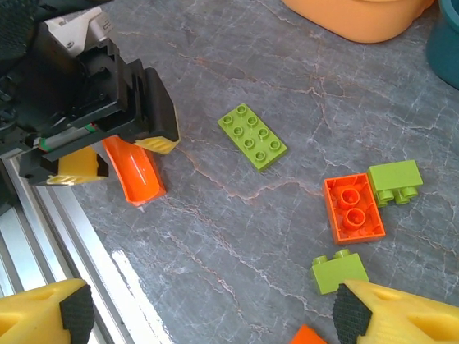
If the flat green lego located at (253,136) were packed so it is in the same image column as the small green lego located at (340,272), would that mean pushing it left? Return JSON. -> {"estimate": "no"}
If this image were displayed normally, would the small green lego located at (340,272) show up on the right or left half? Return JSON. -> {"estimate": "right"}
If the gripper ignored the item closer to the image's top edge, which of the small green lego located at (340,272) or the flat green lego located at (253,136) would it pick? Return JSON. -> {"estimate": "the small green lego"}
